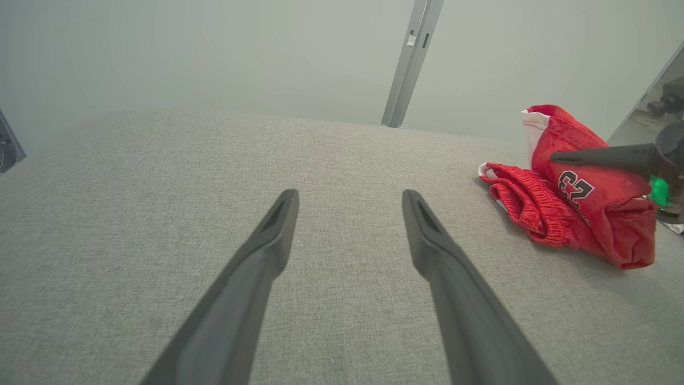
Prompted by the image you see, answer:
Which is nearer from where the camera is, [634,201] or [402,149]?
[634,201]

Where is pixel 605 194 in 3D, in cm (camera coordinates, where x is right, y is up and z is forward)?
(24.3, -1.2, 23.0)

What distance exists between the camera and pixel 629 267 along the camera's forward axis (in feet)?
0.778

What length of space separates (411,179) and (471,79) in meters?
0.609

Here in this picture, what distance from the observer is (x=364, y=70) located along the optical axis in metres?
0.682

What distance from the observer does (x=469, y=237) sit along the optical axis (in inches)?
10.10

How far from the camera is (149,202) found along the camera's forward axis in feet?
0.740

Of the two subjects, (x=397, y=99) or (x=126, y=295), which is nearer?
(x=126, y=295)

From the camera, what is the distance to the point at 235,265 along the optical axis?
6.9 centimetres

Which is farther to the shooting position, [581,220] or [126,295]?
[581,220]

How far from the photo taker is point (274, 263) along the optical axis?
7.8cm

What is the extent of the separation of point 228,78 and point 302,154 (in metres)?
0.441

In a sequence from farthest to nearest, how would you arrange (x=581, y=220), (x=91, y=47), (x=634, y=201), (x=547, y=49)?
(x=547, y=49) → (x=91, y=47) → (x=581, y=220) → (x=634, y=201)

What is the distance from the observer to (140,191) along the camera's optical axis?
9.26 inches

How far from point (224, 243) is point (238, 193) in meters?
0.060

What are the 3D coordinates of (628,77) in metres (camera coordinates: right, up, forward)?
(1.000, 0.364, 0.853)

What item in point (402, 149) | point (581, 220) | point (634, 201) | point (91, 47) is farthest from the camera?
point (91, 47)

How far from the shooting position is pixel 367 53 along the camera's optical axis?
2.154ft

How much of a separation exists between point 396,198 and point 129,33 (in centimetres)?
66.8

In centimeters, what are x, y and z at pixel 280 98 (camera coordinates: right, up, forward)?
(-16.6, 22.2, 68.6)

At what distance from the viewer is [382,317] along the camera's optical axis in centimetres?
18.3

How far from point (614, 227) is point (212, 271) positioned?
0.352m

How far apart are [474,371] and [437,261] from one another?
2.7 cm
